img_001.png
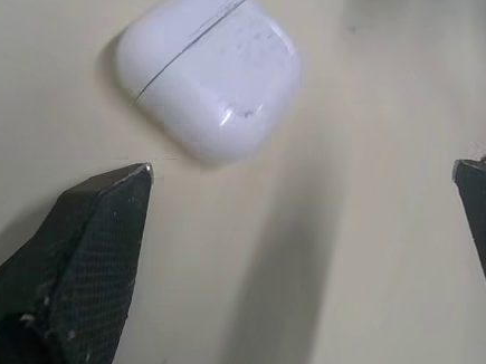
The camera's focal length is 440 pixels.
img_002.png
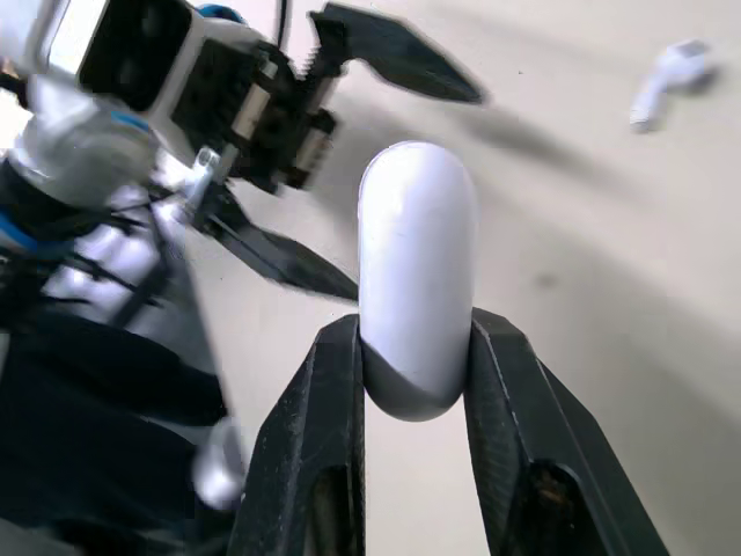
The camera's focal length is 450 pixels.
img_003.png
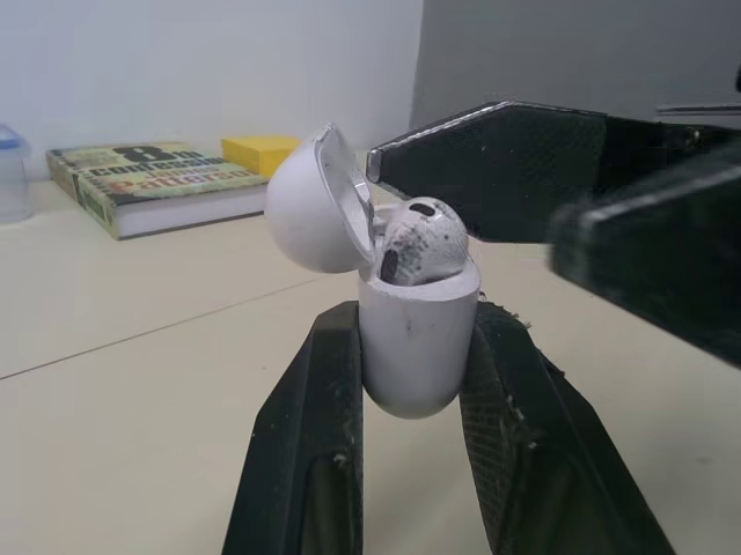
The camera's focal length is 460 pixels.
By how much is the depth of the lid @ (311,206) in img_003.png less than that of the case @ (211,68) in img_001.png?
1.5 inches
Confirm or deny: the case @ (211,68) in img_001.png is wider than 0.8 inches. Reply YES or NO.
YES
